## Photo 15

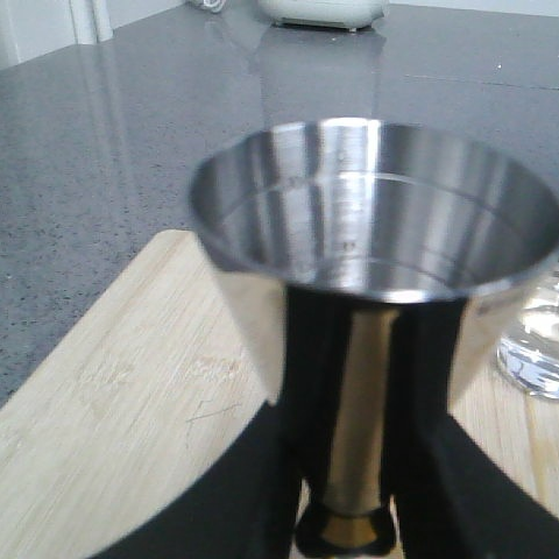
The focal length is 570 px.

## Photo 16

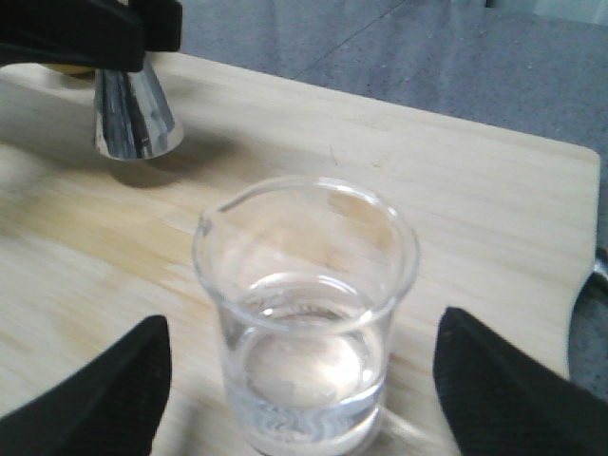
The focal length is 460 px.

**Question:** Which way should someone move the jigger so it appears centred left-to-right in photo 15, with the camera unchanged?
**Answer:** Left.

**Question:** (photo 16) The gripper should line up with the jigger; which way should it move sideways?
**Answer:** Left.

